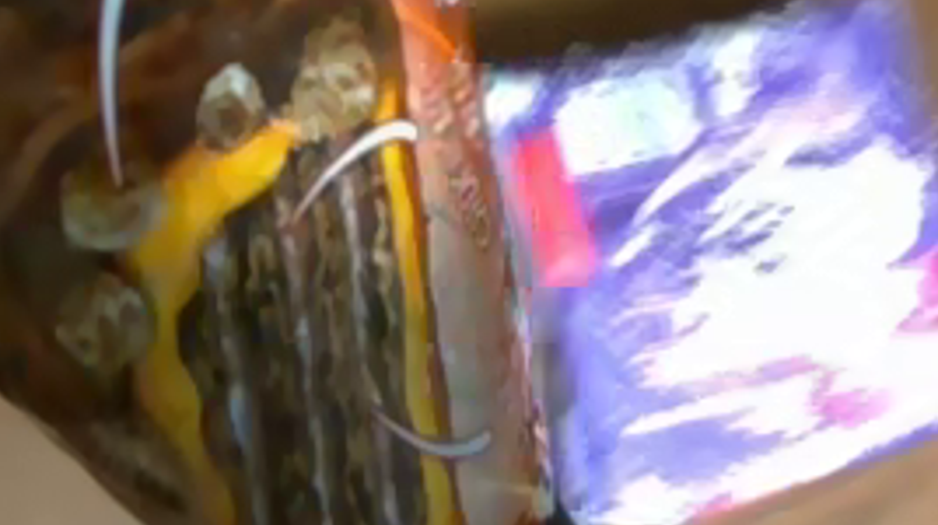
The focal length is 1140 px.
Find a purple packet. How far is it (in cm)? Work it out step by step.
Pixel: (764, 320)
Endpoints: (697, 36), (798, 480)
Apparent span = sqrt((798 - 697)^2 + (480 - 36)^2) = 455 px
Real span: about 11.7 cm
Distance = focal length * real span / apparent span = 1140 * 11.7 / 455 = 29.3 cm
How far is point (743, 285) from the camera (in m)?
0.288
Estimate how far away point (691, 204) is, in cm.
28.7
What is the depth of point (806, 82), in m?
0.299
